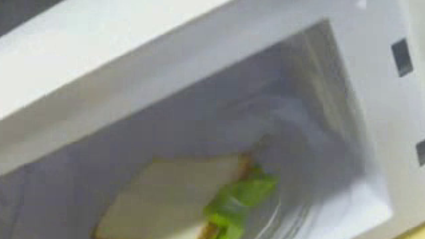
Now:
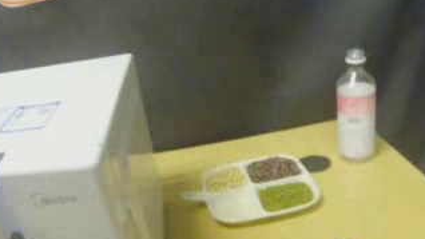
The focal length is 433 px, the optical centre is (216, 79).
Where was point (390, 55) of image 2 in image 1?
out of view
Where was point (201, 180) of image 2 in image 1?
hidden
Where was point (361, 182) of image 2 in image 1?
out of view
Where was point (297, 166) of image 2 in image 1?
out of view
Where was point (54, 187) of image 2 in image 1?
out of view
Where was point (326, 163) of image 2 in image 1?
out of view
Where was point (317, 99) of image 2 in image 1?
out of view
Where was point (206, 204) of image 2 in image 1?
out of view
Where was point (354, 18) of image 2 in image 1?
out of view
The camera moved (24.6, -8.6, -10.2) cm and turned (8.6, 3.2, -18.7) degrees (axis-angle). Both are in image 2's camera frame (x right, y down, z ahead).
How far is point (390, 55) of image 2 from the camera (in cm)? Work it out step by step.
Match in image 1: out of view, so can't triangulate
Depth ≈ 75.1 cm
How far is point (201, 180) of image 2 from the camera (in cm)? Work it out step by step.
Match in image 1: hidden, so can't triangulate
Depth ≈ 65.3 cm
